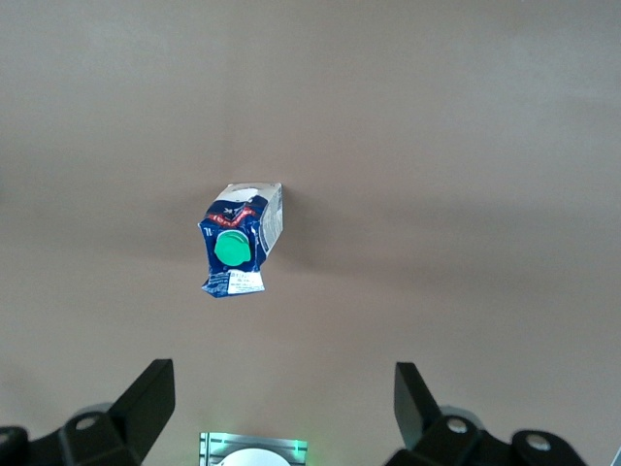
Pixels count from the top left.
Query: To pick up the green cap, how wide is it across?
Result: It measures about 3.4 cm.
